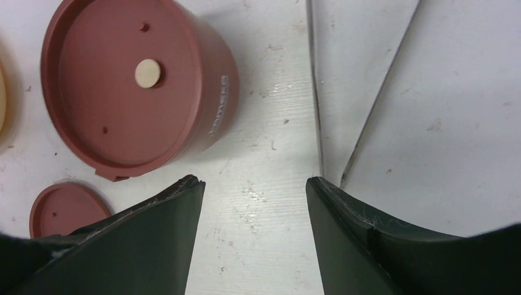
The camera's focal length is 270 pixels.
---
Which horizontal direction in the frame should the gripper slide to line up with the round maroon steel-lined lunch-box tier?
Left.
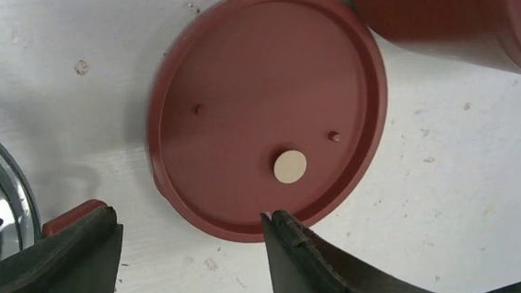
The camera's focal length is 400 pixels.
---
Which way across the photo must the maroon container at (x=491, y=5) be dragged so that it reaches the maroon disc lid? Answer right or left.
Left.
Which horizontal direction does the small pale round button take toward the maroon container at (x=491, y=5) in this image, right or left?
Right.
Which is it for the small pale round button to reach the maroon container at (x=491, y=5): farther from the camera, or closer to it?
Closer.
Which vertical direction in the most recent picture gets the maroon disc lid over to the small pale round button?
Down.
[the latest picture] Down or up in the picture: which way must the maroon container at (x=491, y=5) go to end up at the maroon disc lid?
Down.
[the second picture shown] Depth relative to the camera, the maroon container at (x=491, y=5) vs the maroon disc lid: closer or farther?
Closer.
